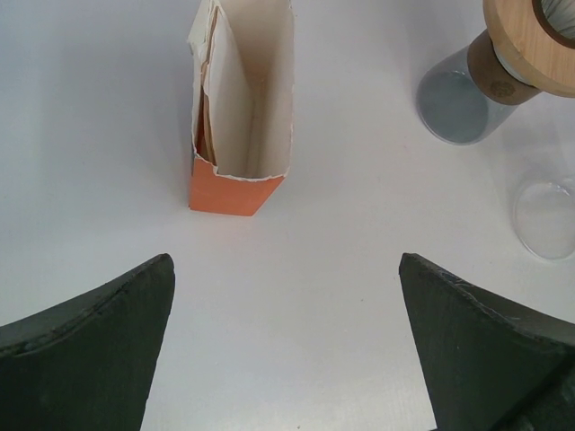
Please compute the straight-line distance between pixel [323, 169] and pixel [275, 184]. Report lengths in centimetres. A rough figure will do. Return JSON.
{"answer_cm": 14}
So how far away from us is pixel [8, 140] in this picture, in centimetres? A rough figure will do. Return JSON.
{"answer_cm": 32}
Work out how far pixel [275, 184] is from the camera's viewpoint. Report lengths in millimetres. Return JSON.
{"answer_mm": 232}
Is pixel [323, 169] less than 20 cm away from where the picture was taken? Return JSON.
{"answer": false}
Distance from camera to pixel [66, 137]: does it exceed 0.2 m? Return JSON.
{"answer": true}
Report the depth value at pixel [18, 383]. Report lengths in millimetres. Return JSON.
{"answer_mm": 65}
